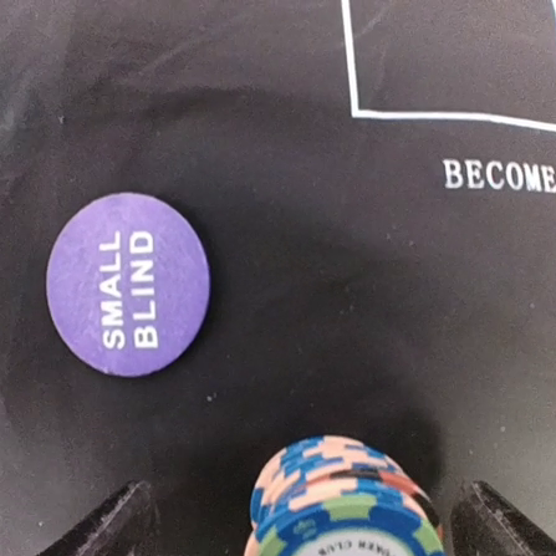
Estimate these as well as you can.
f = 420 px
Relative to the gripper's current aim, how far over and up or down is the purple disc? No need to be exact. 5 centimeters left, then 5 centimeters up
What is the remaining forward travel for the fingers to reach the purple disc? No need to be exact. 3 centimeters
